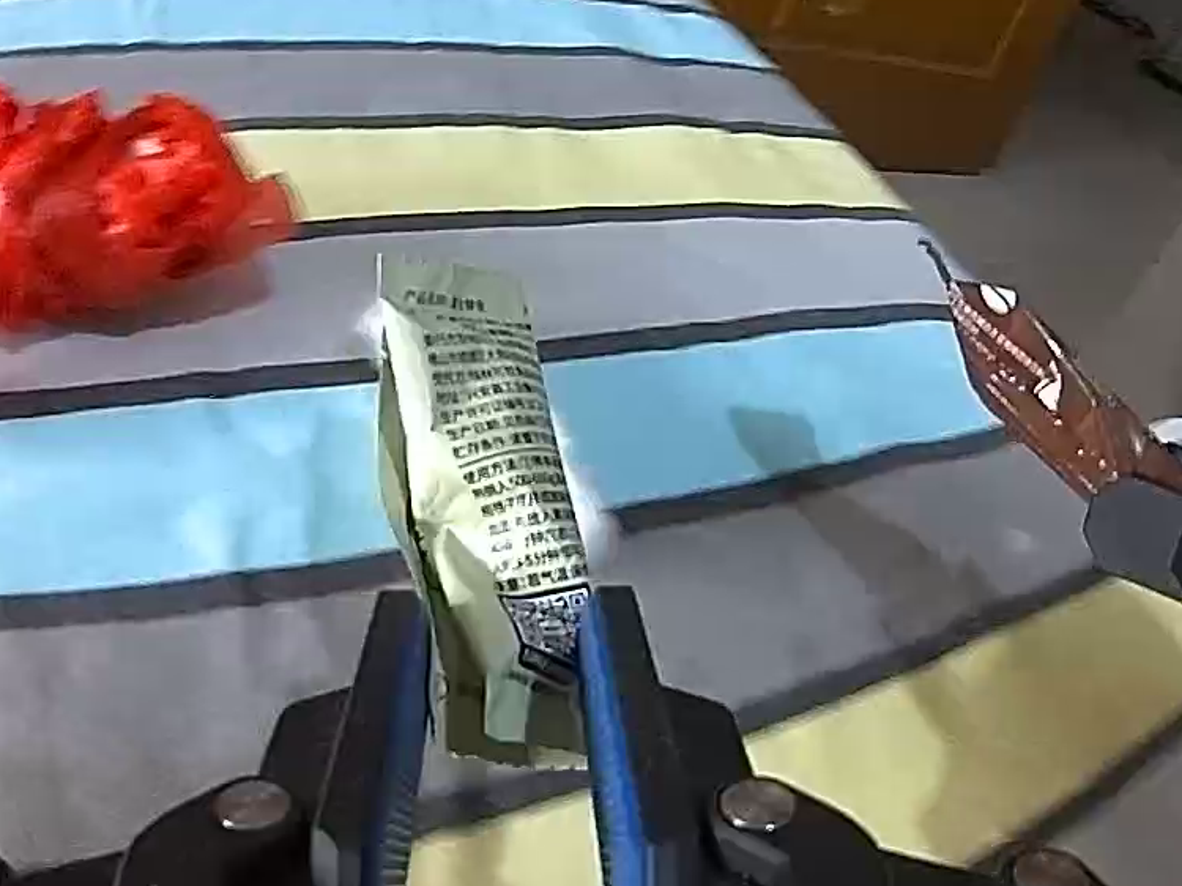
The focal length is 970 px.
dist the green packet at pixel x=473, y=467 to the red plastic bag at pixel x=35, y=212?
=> About 4.2 inches.
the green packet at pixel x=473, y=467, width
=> Looks like 1.0 inches.
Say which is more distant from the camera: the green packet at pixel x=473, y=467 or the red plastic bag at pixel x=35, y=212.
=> The red plastic bag, by depth.
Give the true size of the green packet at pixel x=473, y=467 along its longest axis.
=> 2.9 inches, roughly.
